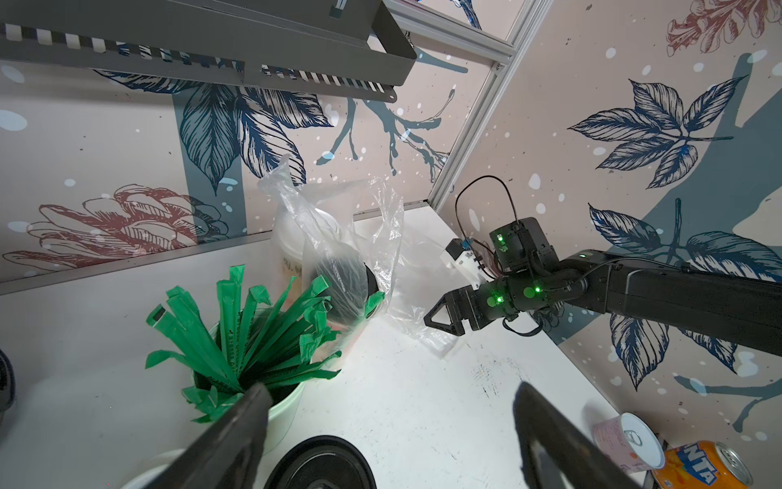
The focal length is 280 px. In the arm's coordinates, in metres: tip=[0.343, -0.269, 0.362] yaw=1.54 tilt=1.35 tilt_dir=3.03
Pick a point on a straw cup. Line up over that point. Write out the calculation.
Straw cup: at (253, 359)
Going straight down, the gripper lands: below the picture
Gap right in the picture ~ -0.077 m
Gap up in the picture ~ 0.106 m
Picture right, in the arm's axes = (cos(yaw), sin(yaw)) = (cos(1.54), sin(1.54)) = (0.031, 1.000)
Picture up, in the arm's axes = (-sin(yaw), cos(yaw)) = (-1.000, 0.031)
Move = gap right * picture right + gap up * picture up = -0.077 * (0.031, 1.000) + 0.106 * (-1.000, 0.031) = (-0.108, -0.074) m
New position = tip + move = (0.343, -0.269) + (-0.108, -0.074) = (0.235, -0.343) m
Length of the move = sqrt((-0.108)**2 + (-0.074)**2) = 0.131 m
Lined up to begin with (within 0.02 m)? 0.131 >= 0.02, so no
